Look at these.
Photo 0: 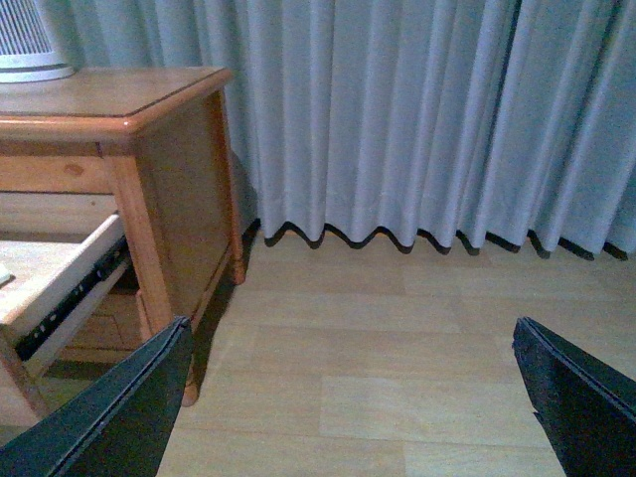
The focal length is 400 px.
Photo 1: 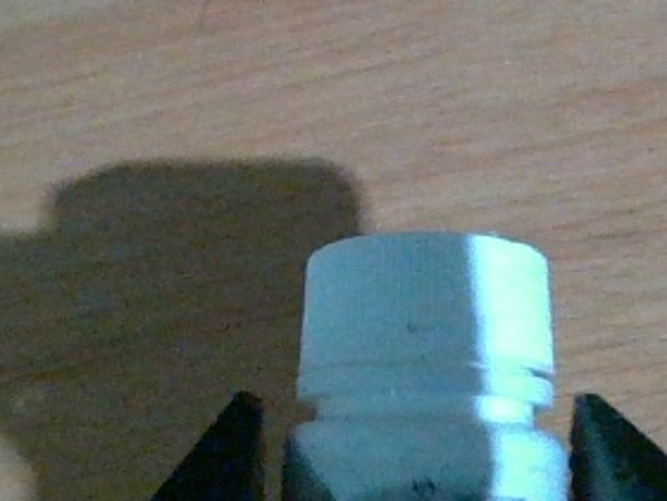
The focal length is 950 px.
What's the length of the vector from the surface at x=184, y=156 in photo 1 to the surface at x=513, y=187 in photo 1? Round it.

Approximately 5 cm.

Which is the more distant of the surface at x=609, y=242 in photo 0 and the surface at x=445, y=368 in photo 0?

The surface at x=609, y=242 in photo 0 lies farther out.

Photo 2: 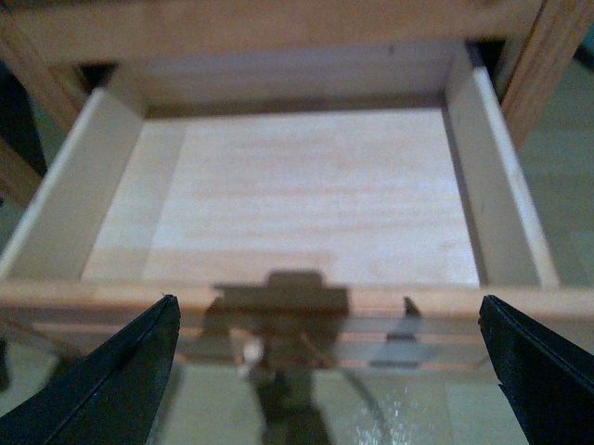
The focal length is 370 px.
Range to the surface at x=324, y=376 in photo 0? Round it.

Somewhere near 76 cm.

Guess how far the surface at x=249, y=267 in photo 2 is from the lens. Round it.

31 cm, roughly.

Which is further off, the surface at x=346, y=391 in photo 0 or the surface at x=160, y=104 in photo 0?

The surface at x=346, y=391 in photo 0 sits farther back.

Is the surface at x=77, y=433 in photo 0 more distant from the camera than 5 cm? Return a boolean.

True

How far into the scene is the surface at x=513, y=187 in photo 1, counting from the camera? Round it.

Estimated at 14 cm.

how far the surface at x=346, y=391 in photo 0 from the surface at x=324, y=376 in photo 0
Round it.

About 5 cm, straight-line.

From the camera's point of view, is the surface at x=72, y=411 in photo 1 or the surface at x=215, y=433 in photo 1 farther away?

The surface at x=72, y=411 in photo 1 is the more distant one.

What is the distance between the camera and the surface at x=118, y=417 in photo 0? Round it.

7 cm from the camera.

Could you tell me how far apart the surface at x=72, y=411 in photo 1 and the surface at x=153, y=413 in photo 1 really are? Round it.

Approximately 1 cm.

